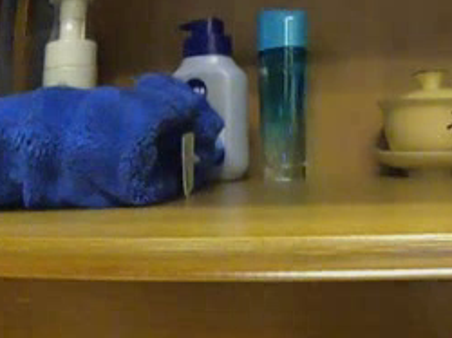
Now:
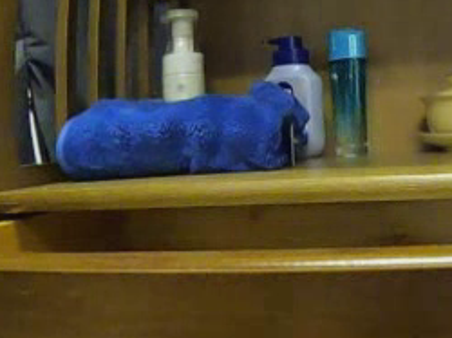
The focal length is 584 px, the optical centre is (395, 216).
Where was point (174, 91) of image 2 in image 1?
[58, 90]
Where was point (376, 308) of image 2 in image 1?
moved
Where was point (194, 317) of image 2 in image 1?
moved
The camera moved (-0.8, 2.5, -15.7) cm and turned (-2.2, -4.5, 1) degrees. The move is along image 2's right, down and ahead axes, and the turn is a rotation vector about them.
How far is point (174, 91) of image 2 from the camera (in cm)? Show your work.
Same point in image 1: (58, 90)
Lens distortion: too large to triangulate
Depth by eye ≈ 58.8 cm
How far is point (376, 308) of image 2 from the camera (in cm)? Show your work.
Same point in image 1: it moved, so can't triangulate
Depth by eye ≈ 12.9 cm
